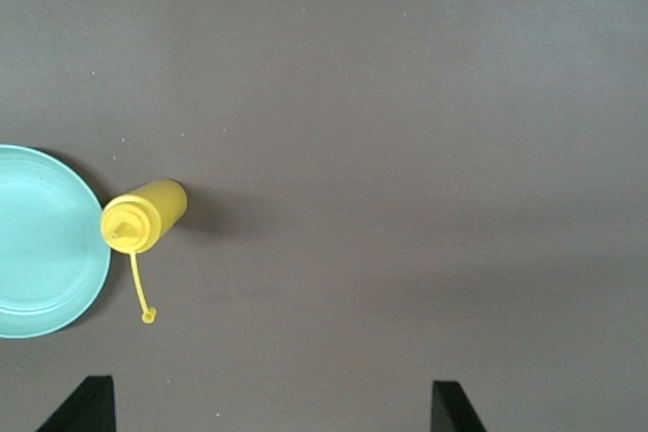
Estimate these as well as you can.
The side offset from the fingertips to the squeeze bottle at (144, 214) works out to 12 centimeters to the left.
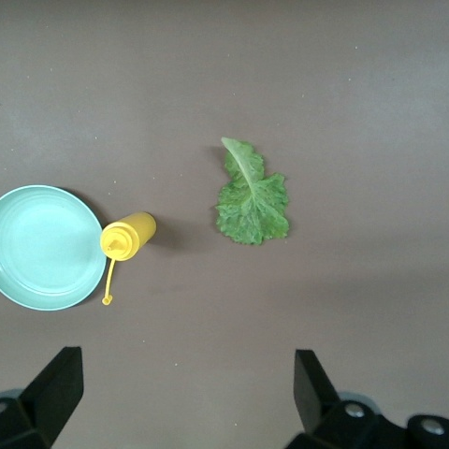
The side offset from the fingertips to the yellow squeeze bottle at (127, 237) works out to 9 centimeters to the left.
